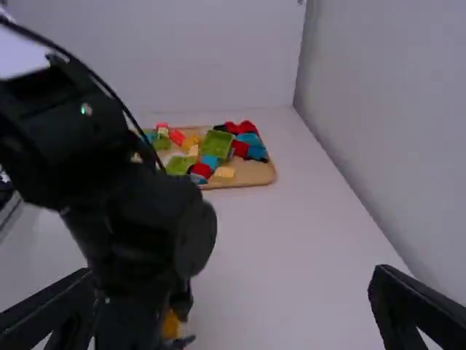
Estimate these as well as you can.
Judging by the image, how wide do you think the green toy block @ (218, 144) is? ~6.5 centimeters
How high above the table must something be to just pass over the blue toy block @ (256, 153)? ~3.0 centimeters
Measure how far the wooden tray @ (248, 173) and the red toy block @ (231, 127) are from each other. ~17.0 centimeters
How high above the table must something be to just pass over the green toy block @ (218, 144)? ~5.9 centimeters
